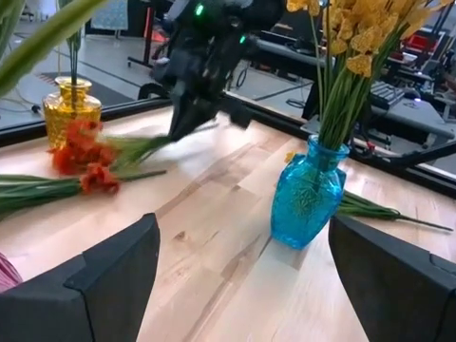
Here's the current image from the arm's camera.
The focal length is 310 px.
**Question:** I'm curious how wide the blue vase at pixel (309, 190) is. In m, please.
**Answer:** 0.070 meters

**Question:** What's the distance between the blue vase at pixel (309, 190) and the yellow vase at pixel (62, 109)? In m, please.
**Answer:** 0.317 meters

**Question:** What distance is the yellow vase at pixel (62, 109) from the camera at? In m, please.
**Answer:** 0.389 meters

